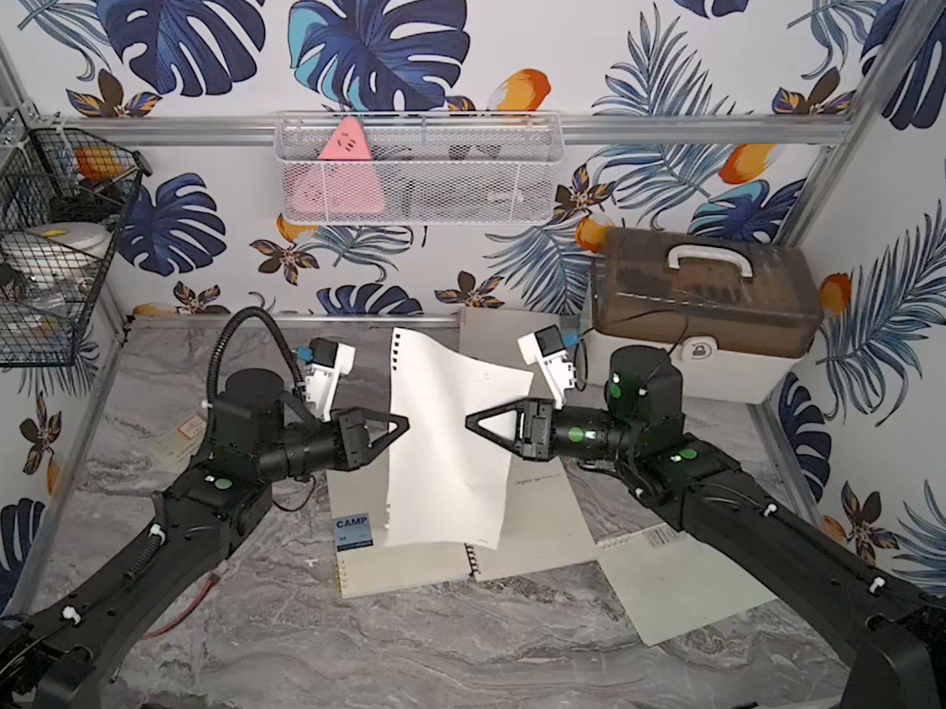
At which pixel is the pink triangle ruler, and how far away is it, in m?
(325, 187), 0.892 m
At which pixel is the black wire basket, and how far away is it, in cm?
(16, 270), 83.6 cm
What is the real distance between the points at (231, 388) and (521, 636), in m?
0.53
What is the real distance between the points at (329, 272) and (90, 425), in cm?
50.2
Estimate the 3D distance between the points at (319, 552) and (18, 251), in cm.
55.7
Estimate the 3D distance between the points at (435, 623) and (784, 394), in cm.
74.5
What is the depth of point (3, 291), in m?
0.85
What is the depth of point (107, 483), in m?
1.02
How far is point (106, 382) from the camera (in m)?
1.21
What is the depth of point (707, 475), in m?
0.60
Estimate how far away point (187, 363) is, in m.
1.18
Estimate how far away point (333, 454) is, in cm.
70.0
